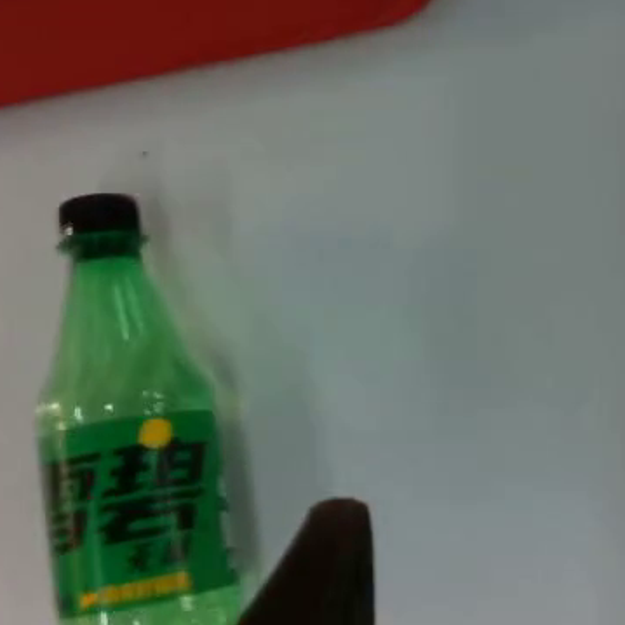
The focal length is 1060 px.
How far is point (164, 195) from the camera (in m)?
0.437
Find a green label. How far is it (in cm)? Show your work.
Location: (133, 493)
Edge pixels: (124, 420), (149, 601)
Size in the image = √((149 − 124)² + (601 − 420)²) = 183 px
Physical size ≈ 6.0 cm
Depth = focal length × physical size / size in the image = 1060 × 6.0 / 183 = 34.8 cm
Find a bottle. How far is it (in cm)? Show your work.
Location: (129, 448)
Edge pixels: (39, 443), (217, 422)
Size in the image = √((217 − 39)² + (443 − 422)²) = 179 px
Physical size ≈ 6.0 cm
Depth = focal length × physical size / size in the image = 1060 × 6.0 / 179 = 35.5 cm
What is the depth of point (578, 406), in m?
0.391
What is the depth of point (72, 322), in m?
0.391
